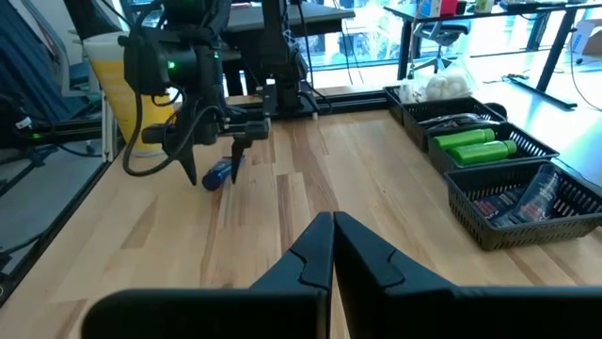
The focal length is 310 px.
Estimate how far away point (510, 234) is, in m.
0.342
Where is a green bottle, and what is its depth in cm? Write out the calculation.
Location: (471, 154)
Edge pixels: (453, 157), (517, 147)
Size in the image = √((517 − 453)² + (157 − 147)²) = 65 px
Physical size ≈ 10.1 cm
Distance from the camera = focal length × physical size ÷ size in the image = 310 × 10.1 ÷ 65 = 48.2 cm
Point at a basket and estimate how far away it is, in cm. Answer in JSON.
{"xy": [482, 182], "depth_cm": 42.3}
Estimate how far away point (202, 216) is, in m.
0.447
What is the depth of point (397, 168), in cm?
52.2
